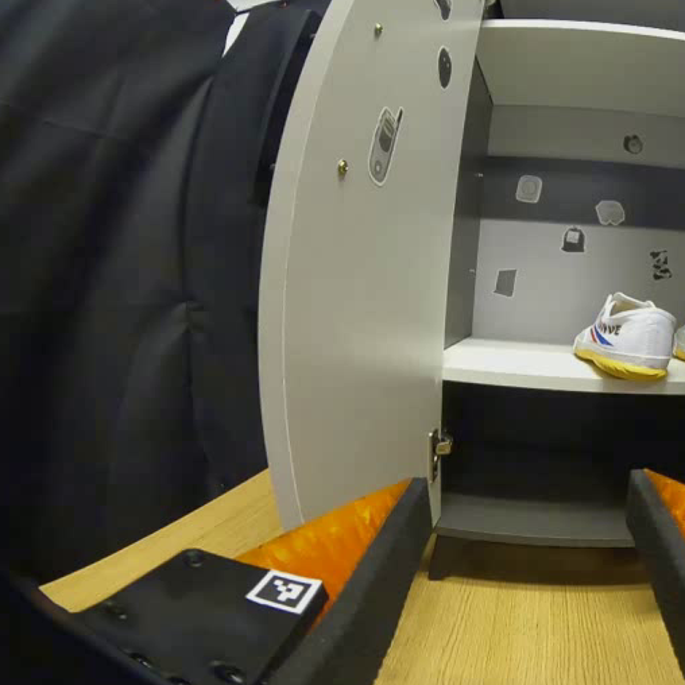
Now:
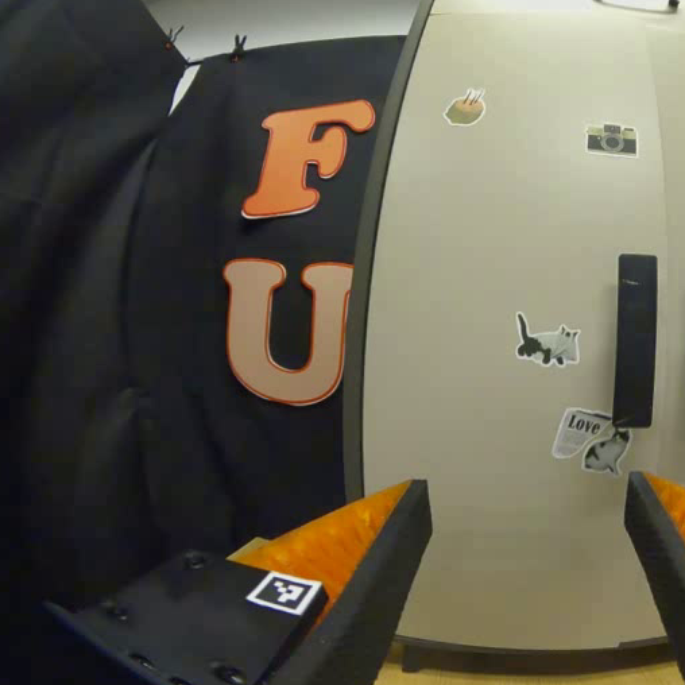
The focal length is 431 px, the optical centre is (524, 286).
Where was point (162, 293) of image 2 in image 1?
[219, 215]
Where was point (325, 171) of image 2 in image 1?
hidden
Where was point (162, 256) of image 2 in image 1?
[219, 182]
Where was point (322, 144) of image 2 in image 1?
hidden
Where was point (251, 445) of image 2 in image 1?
hidden
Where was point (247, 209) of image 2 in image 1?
hidden
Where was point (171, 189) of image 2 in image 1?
[228, 121]
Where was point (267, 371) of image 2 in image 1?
hidden
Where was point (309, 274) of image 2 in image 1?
hidden
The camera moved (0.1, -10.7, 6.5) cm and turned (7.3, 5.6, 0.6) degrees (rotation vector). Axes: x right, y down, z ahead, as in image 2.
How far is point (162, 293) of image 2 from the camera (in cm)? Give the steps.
Match in image 1: (219, 215)
Lens distortion: too large to triangulate
Estimated depth ≈ 77.4 cm
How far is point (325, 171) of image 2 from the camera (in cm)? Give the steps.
Match in image 1: hidden, so can't triangulate
Estimated depth ≈ 93.7 cm
